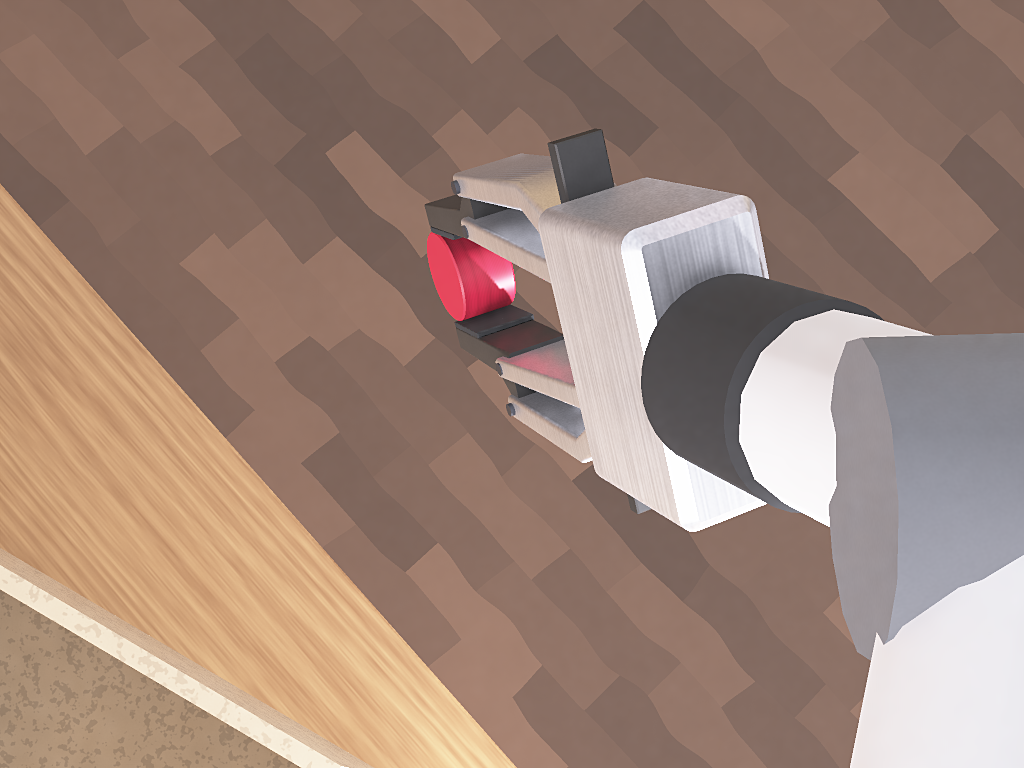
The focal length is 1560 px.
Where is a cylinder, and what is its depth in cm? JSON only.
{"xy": [469, 276], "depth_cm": 55.2}
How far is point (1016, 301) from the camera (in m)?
1.746
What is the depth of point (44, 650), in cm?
82.9
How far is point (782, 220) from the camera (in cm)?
177.5
